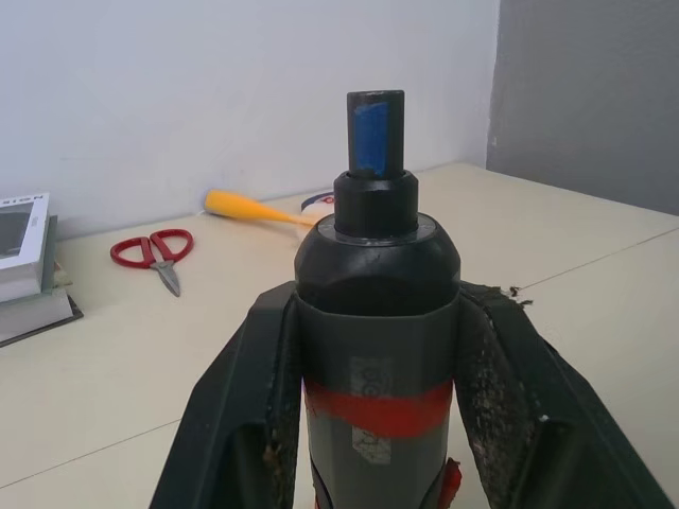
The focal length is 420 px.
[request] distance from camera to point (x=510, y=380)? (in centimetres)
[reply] 6.4 cm
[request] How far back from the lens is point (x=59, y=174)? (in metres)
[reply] 0.515 m
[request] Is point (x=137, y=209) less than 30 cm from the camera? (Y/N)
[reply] N
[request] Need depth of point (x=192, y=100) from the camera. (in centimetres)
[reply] 55.6 cm
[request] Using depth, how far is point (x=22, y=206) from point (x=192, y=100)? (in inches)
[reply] 9.4 in
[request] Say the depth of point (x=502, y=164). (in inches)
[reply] 32.4 in
